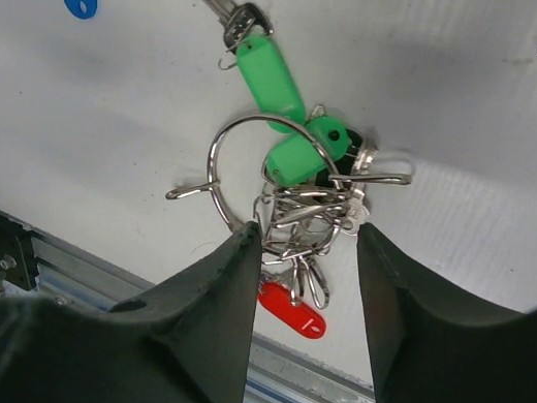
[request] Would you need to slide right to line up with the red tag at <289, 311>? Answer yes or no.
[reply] no
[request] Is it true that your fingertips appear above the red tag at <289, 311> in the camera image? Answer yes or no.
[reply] yes
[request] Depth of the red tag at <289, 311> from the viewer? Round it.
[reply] 0.25 metres
